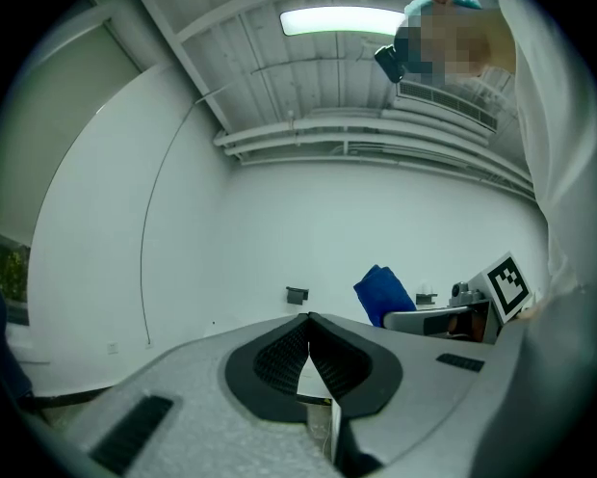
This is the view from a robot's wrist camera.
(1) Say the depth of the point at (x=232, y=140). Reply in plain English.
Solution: Roughly 1.36 m.
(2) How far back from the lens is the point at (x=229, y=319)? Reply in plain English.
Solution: Somewhere near 0.98 m.
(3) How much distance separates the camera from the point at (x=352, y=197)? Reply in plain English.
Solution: The point at (x=352, y=197) sits about 1.39 m away.
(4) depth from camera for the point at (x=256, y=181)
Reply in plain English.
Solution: The point at (x=256, y=181) sits about 1.68 m away.
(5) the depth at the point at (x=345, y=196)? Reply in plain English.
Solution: 1.41 m from the camera.
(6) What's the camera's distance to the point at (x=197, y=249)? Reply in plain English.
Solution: Estimated at 1.40 m.
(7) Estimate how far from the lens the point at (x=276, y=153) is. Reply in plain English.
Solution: Maybe 1.77 m.
